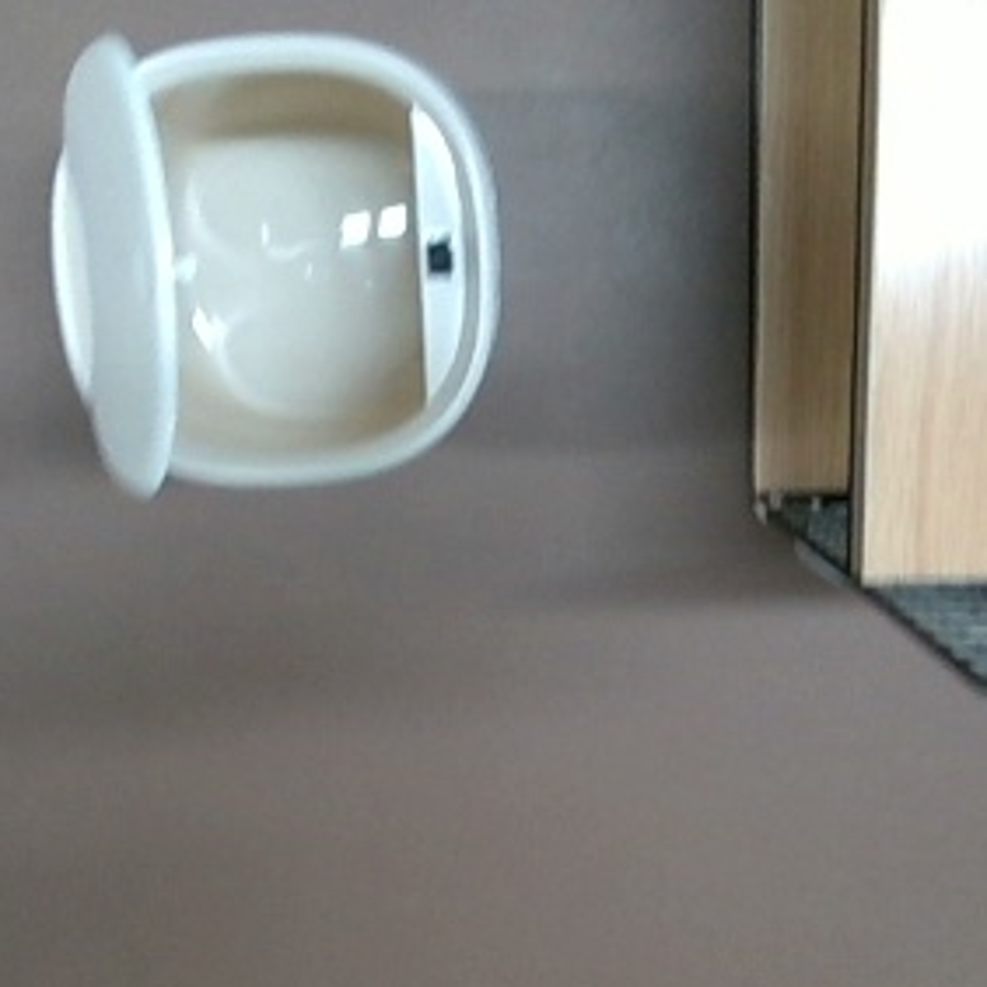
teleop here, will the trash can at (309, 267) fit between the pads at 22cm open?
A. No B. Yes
B.
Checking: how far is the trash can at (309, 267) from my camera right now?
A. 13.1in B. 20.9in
B.
